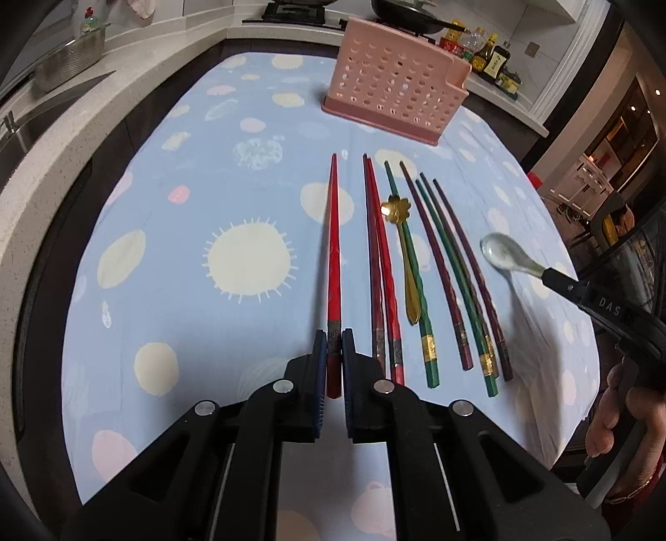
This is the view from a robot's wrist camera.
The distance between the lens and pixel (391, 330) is 17.6 cm.
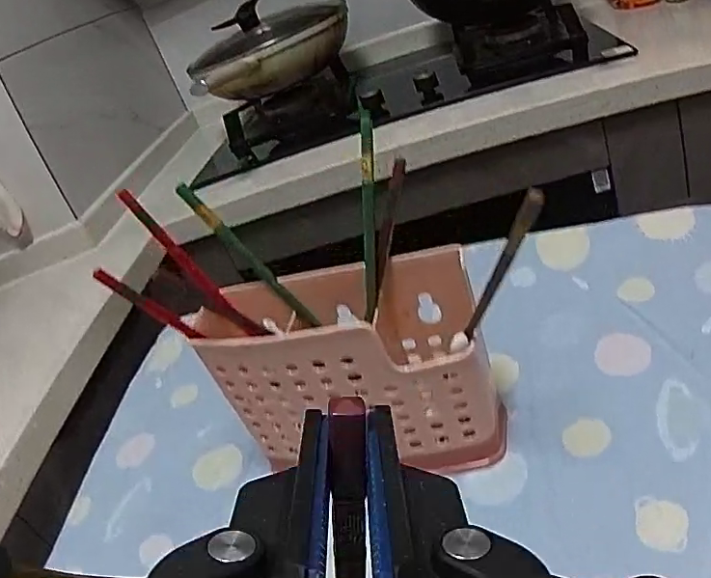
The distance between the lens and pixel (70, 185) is 91.5 cm.
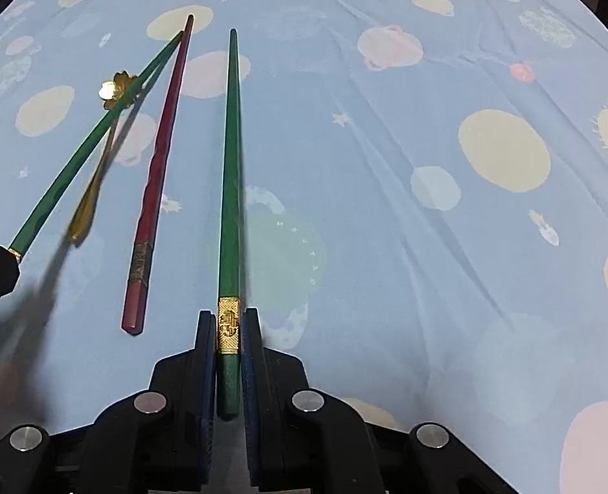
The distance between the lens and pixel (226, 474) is 11.9 cm.
